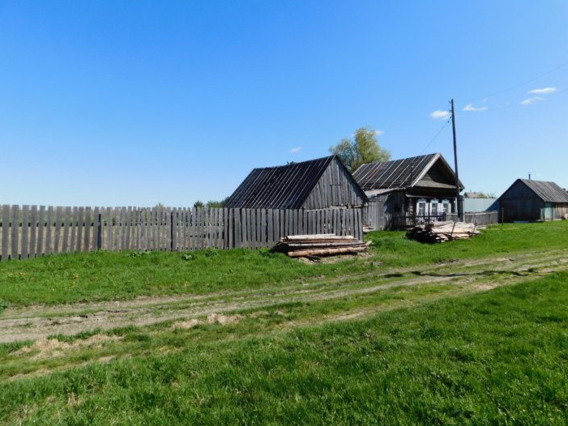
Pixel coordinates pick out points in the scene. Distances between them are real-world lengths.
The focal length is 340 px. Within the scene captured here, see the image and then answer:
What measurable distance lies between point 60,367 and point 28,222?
10.2 m

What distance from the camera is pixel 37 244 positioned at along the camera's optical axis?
499 inches

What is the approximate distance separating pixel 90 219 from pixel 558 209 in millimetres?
55150

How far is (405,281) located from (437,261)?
5.47 m

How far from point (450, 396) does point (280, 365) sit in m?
1.89

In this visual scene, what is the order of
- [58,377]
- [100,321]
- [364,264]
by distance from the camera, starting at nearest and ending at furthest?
[58,377]
[100,321]
[364,264]

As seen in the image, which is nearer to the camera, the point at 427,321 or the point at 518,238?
the point at 427,321

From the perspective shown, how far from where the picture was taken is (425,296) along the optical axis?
871 cm

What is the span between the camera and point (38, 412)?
132 inches

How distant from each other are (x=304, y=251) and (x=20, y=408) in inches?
487

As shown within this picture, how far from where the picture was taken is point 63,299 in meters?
8.78

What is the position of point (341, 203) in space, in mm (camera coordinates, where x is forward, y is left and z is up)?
(24862, -4161, 671)

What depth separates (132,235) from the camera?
14683mm

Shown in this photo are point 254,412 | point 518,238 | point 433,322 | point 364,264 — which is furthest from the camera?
point 518,238

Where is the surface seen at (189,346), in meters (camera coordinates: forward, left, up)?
(5.33, 1.47, -2.06)

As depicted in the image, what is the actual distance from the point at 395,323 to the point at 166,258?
10.4m

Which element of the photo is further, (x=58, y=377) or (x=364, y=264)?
(x=364, y=264)

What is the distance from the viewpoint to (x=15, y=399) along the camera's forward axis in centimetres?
359

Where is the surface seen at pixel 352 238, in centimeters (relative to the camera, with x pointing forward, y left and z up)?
(1732, -343, -129)

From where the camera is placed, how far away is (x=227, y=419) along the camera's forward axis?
10.3 feet

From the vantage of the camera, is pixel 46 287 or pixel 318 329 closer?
pixel 318 329

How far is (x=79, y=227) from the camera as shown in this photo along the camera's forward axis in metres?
13.6

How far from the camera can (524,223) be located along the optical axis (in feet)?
126
